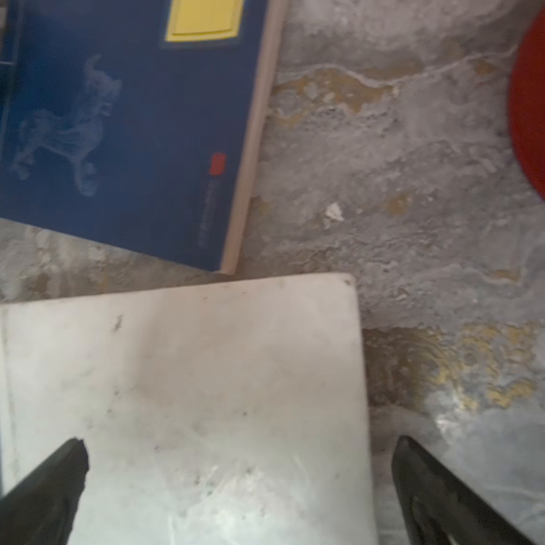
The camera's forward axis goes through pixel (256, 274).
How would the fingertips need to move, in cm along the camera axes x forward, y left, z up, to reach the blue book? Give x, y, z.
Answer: [2.9, 3.9, 12.1]
